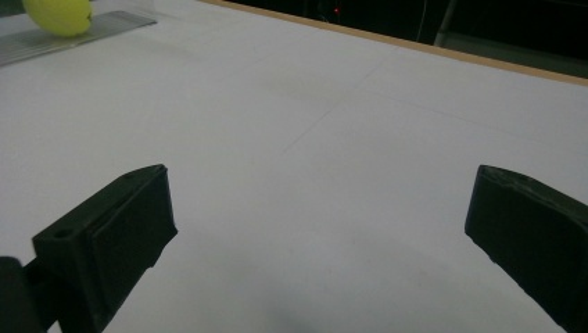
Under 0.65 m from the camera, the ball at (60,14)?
Yes
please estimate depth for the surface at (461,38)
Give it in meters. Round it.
Around 1.43 m
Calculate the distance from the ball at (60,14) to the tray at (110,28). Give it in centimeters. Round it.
Around 6 cm
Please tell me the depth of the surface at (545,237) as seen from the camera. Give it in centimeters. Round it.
Around 7 cm
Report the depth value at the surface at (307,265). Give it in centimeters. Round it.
Around 15 cm
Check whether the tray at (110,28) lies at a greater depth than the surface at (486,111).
Yes
